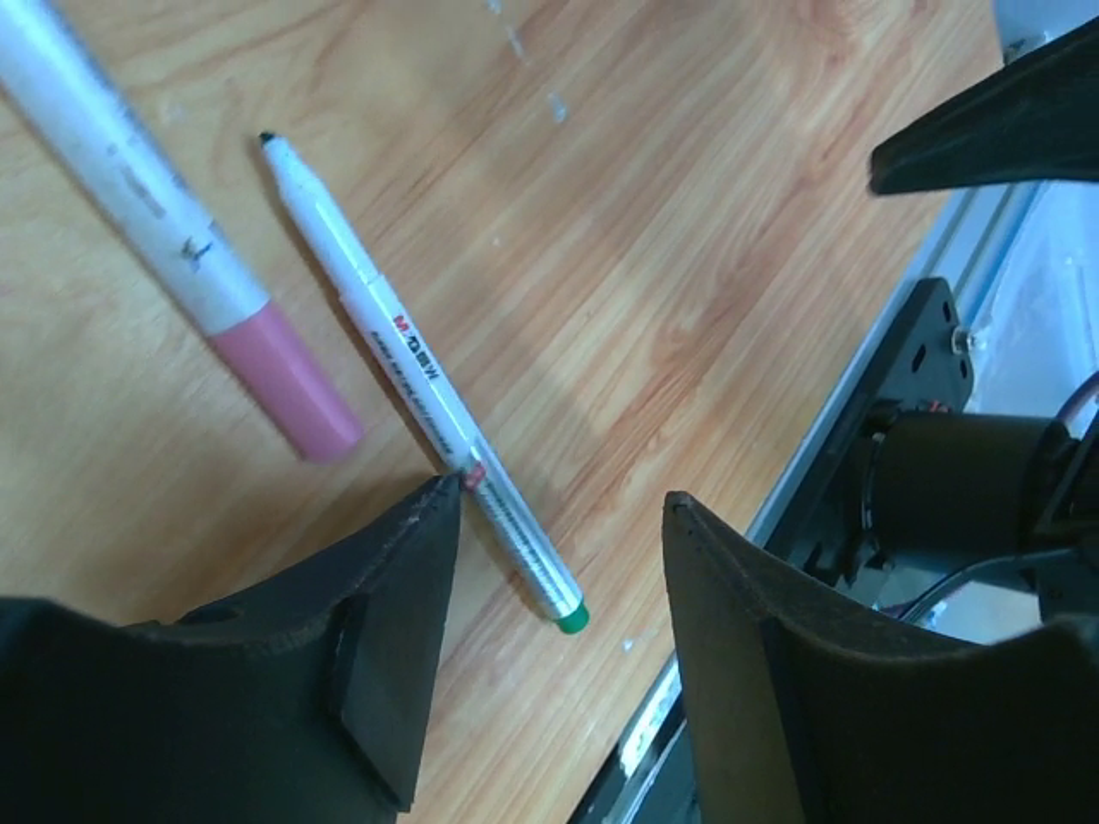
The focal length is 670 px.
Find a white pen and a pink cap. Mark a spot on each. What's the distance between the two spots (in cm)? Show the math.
White pen: pixel (368, 296), depth ~ 13.0 cm
Pink cap: pixel (261, 347), depth ~ 11.7 cm
Offset across the image ~ 1.9 cm
Depth offset = 13.0 - 11.7 = 1.3 cm
Distance = sqrt(offset across the image**2 + depth offset**2) = sqrt(1.9**2 + 1.3**2) = 2.3 cm
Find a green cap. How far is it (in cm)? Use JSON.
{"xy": [574, 622], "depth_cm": 17.1}
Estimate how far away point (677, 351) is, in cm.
20.1
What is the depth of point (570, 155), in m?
0.17
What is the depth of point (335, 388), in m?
0.13
